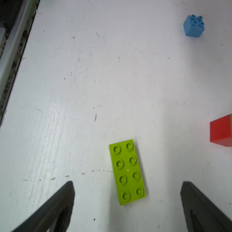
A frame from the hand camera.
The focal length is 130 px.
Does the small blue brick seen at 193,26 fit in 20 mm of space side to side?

Nope.

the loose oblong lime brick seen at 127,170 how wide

32 mm.

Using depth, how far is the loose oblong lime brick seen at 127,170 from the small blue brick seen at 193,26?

285 mm.

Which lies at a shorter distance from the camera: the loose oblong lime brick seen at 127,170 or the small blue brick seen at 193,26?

The loose oblong lime brick.

